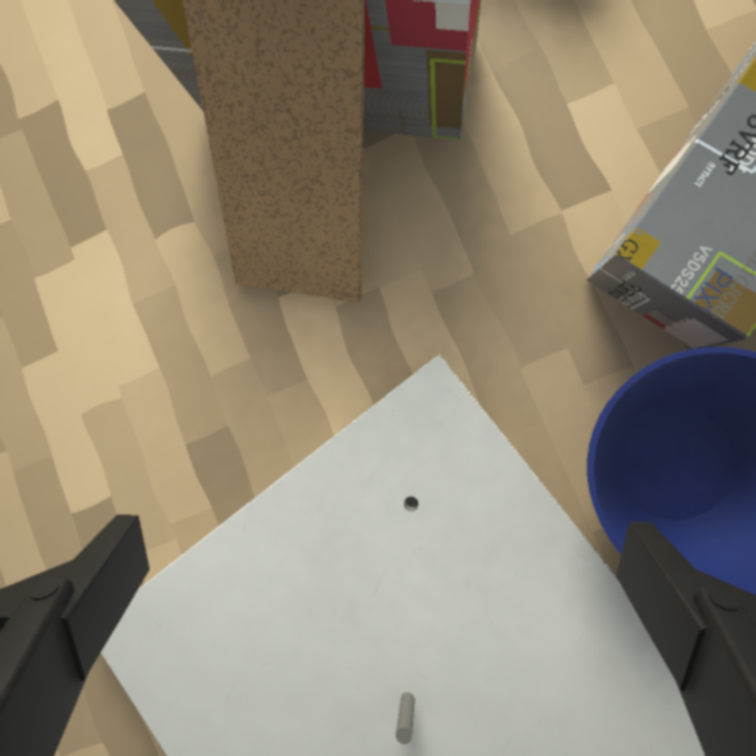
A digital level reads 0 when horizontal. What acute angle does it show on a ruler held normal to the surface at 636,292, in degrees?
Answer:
0
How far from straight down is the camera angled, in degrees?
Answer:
8
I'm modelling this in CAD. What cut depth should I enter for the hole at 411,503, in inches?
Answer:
0.4
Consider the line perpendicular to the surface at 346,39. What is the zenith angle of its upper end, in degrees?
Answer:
46
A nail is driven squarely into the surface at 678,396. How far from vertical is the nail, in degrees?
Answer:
57
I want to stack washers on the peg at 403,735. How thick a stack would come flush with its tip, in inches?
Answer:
1.0
